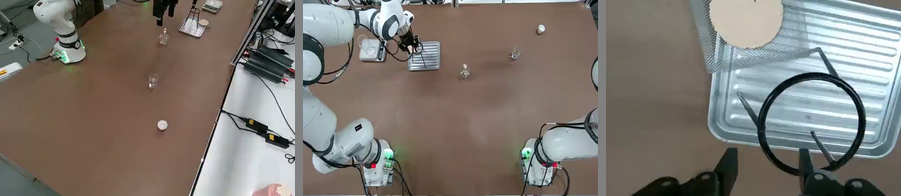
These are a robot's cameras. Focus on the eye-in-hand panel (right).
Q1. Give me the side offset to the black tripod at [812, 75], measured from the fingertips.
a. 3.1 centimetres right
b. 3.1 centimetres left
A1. a

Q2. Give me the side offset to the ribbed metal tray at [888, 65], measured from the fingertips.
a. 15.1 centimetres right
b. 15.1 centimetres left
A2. a

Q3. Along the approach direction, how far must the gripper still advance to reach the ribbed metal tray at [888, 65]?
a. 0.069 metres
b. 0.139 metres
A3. b

